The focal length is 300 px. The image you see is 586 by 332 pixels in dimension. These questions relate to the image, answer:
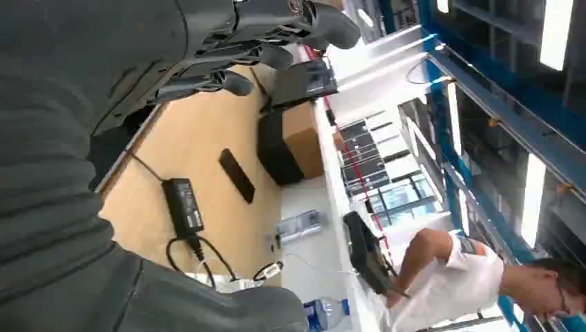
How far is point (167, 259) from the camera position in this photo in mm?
500

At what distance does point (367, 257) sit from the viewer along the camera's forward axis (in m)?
0.677

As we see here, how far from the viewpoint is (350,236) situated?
726 millimetres

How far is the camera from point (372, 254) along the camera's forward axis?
2.363 ft
